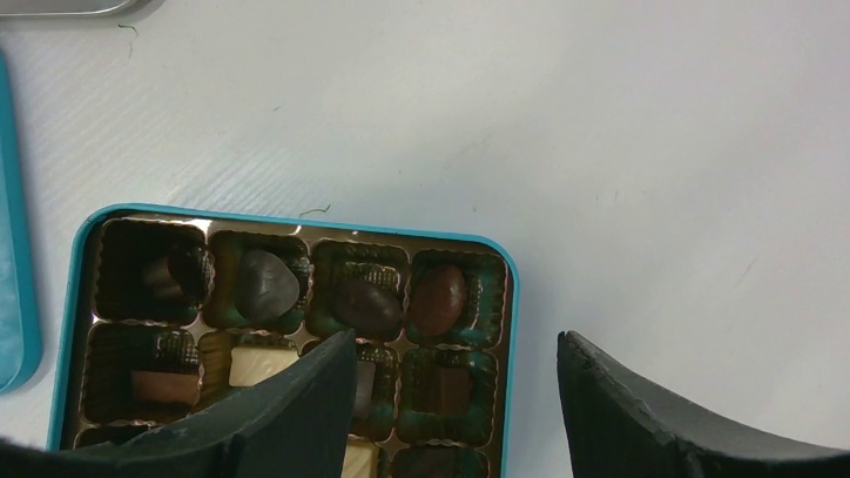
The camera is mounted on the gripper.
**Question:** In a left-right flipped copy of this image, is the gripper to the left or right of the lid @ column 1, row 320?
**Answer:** Left

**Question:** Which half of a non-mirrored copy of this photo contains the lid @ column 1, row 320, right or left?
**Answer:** Left

